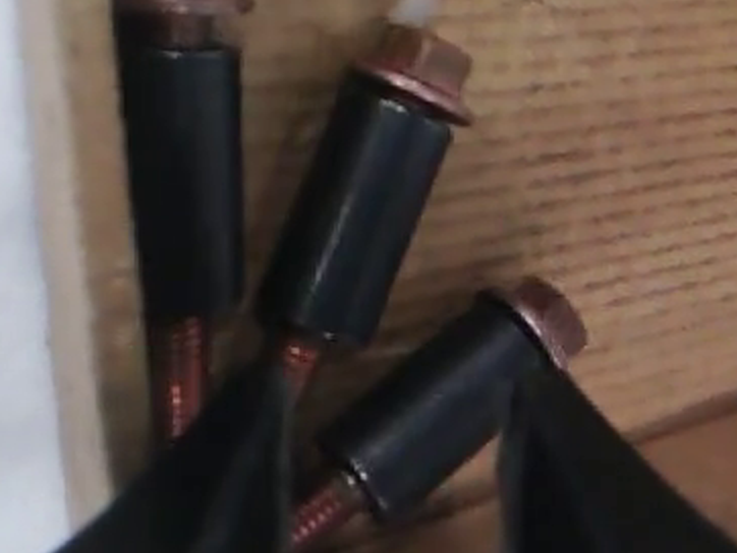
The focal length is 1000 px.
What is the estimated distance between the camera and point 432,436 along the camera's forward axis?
0.160 m

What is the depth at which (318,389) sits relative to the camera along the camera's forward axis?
16.1cm

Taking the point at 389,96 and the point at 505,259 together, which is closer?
the point at 389,96

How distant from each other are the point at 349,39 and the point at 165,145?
0.038m

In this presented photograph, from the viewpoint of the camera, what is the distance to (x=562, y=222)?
18.0 centimetres

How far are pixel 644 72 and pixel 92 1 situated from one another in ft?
0.379

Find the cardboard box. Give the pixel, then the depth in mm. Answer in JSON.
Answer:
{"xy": [654, 33], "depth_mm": 180}

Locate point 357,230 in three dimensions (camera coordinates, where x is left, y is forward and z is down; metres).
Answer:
(0.002, 0.142, -0.006)

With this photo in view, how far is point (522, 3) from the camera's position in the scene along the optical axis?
0.164 metres

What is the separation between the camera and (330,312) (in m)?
0.143

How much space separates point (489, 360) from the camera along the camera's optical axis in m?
0.164

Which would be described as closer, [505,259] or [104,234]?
[104,234]

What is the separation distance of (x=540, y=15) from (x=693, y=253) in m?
0.061

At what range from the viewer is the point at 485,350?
0.540 ft

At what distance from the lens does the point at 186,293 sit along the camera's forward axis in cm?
13.3

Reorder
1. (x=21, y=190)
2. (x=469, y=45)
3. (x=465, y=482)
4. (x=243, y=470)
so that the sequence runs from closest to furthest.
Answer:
(x=243, y=470)
(x=21, y=190)
(x=469, y=45)
(x=465, y=482)

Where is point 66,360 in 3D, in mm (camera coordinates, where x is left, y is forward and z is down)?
(38, 129, 10)

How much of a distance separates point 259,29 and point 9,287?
4.9cm
